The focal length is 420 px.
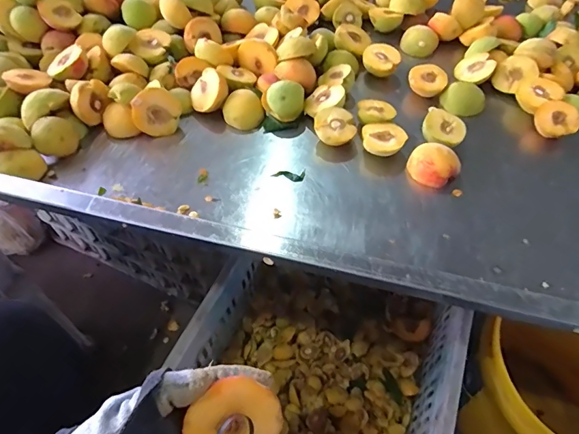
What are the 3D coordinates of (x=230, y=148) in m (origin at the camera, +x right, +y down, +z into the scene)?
(-0.089, -0.103, 0.628)

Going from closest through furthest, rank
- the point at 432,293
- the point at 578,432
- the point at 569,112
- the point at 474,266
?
the point at 432,293
the point at 474,266
the point at 569,112
the point at 578,432

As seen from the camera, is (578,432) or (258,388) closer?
(258,388)

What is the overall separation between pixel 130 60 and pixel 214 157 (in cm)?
23.6

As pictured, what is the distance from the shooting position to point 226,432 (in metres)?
0.30

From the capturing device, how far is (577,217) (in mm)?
534

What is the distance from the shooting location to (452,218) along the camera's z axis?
53.7 centimetres

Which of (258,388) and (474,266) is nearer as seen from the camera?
(258,388)

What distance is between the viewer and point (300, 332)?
2.405 ft

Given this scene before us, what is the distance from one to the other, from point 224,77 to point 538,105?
1.606ft

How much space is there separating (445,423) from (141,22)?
2.646ft

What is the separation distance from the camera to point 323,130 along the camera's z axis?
0.60 meters

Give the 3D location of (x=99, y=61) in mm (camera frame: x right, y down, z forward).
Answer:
(-314, -257, 690)

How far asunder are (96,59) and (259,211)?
0.41 m

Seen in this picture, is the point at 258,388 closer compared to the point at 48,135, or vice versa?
the point at 258,388

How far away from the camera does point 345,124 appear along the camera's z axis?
60.9 centimetres

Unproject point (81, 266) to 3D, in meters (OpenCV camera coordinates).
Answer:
(-0.475, 0.114, 0.956)

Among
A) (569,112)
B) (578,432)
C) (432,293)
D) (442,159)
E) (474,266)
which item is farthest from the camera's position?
(578,432)

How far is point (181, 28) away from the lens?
0.75 metres

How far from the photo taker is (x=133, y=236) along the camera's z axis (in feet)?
2.61

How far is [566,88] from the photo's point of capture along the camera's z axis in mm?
672

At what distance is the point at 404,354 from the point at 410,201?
0.31 metres

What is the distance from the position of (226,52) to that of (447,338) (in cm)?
57.9
